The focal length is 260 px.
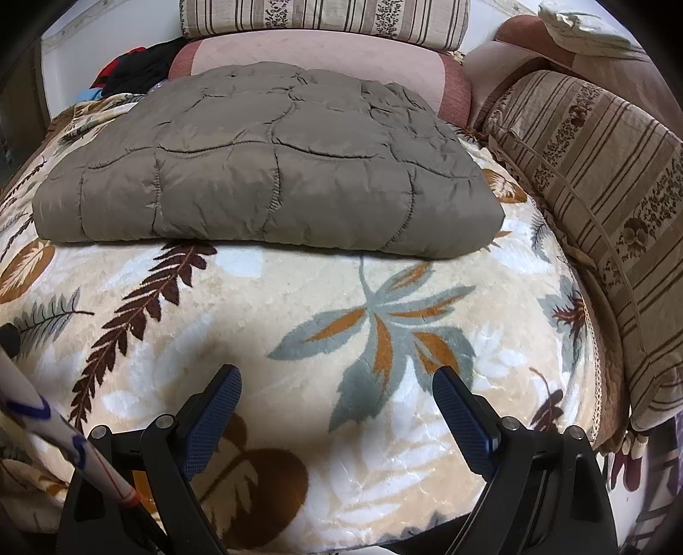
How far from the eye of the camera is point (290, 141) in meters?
0.17

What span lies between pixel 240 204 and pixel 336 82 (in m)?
0.25

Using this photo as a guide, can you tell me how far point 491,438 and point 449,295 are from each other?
17.0 centimetres

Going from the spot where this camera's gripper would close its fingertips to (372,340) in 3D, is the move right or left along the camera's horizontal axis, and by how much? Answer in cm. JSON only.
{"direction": "right", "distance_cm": 2.5}

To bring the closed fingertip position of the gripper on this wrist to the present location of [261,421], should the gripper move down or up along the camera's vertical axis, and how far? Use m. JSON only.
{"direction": "down", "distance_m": 0.043}

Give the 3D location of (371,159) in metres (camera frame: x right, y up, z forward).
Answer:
(0.026, 0.102, 0.179)

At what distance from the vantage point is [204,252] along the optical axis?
213 mm

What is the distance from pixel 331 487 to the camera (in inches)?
5.24

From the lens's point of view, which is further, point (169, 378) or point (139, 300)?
point (139, 300)

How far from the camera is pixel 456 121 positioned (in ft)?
1.72

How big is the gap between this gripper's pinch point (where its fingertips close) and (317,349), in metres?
0.05

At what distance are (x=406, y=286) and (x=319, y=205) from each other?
0.10 meters

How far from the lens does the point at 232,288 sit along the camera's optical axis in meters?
0.20

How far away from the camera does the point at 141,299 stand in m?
0.17

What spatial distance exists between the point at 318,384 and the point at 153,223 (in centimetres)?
18.4

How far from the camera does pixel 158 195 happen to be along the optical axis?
159 millimetres

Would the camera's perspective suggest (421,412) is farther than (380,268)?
No

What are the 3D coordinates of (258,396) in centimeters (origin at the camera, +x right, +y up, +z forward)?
(-5.1, -6.5, 15.4)

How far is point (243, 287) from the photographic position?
19.9cm

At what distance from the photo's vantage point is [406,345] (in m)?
0.19

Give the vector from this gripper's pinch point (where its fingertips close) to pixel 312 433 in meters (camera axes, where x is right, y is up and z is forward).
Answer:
(-0.017, -0.051, 0.020)

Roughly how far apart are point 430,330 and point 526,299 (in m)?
0.13

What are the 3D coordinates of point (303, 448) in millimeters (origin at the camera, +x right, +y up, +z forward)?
(-21, -96, 143)

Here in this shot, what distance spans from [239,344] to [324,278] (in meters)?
0.09

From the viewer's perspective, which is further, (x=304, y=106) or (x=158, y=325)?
(x=304, y=106)

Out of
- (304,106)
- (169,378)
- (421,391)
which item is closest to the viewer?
(169,378)

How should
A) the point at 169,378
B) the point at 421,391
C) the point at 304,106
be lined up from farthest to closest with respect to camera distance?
1. the point at 304,106
2. the point at 421,391
3. the point at 169,378
